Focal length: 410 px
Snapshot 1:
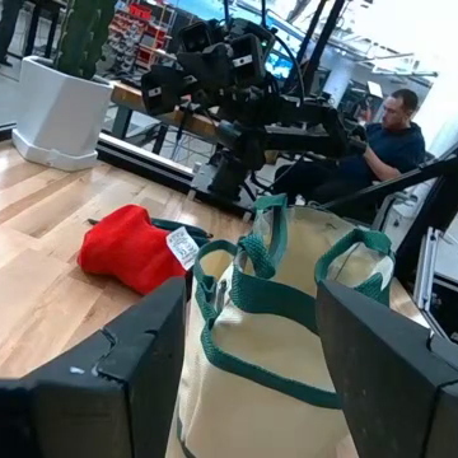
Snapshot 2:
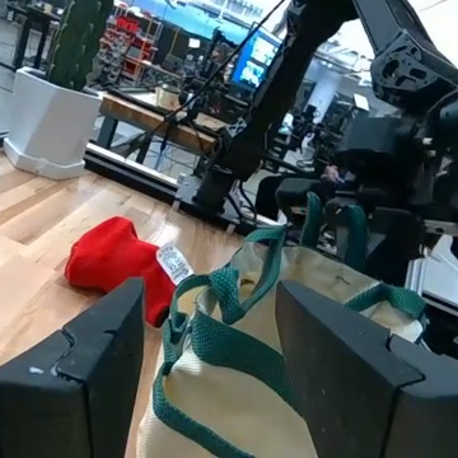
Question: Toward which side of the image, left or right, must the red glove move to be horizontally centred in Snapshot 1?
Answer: Right.

